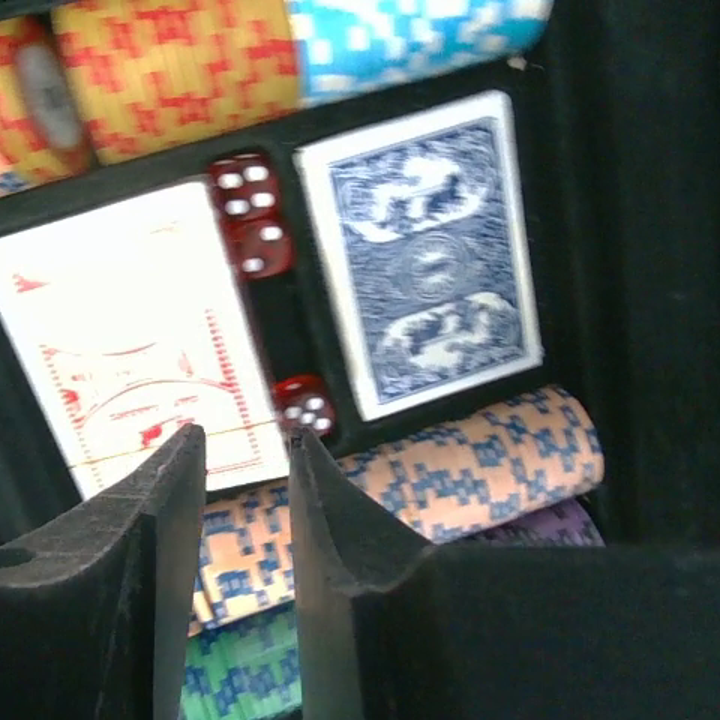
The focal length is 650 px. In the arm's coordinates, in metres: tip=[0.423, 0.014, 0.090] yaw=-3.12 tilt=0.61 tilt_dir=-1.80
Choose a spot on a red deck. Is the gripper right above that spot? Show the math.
Red deck: at (131, 338)
Where the gripper would land: (222, 372)
Offset right in the picture ≈ -0.027 m
Offset up in the picture ≈ 0.013 m
Picture right, in the arm's axes = (cos(yaw), sin(yaw)) = (cos(-3.12), sin(-3.12)) = (-1.000, -0.022)
Picture up, in the arm's axes = (-sin(yaw), cos(yaw)) = (0.022, -1.000)
Move = offset right · picture right + offset up · picture up = -0.027 · (-1.000, -0.022) + 0.013 · (0.022, -1.000) = (0.027, -0.012) m
Target = tip + move = (0.423, 0.014) + (0.027, -0.012) = (0.450, 0.002) m
Distance to move = √(0.027² + (-0.012)²) = 0.030 m
Lined up (within 0.02 m)? 0.030 ≥ 0.02, so no
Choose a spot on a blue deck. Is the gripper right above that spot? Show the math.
Blue deck: at (416, 248)
Where the gripper would land: (222, 372)
Offset right in the picture ≈ 0.061 m
Offset up in the picture ≈ 0.036 m
Picture right, in the arm's axes = (cos(yaw), sin(yaw)) = (cos(-3.12), sin(-3.12)) = (-1.000, -0.022)
Picture up, in the arm's axes = (-sin(yaw), cos(yaw)) = (0.022, -1.000)
Move = offset right · picture right + offset up · picture up = 0.061 · (-1.000, -0.022) + 0.036 · (0.022, -1.000) = (-0.060, -0.037) m
Target = tip + move = (0.423, 0.014) + (-0.060, -0.037) = (0.363, -0.023) m
Distance to move = √((-0.060)² + (-0.037)²) = 0.070 m
Lined up (within 0.02 m)? 0.070 ≥ 0.02, so no
